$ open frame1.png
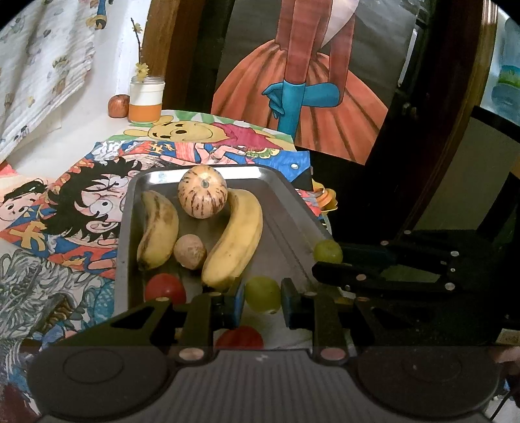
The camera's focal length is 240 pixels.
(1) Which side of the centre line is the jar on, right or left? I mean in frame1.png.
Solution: Left
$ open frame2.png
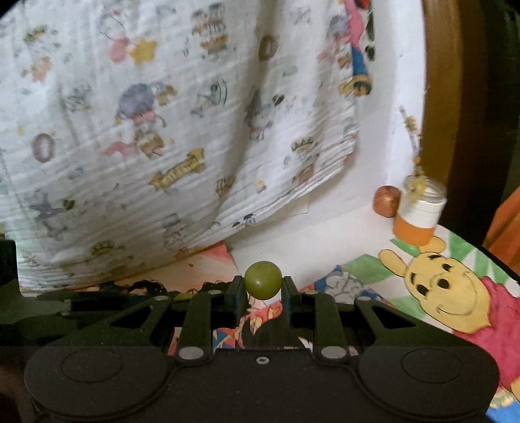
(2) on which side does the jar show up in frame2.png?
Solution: Right
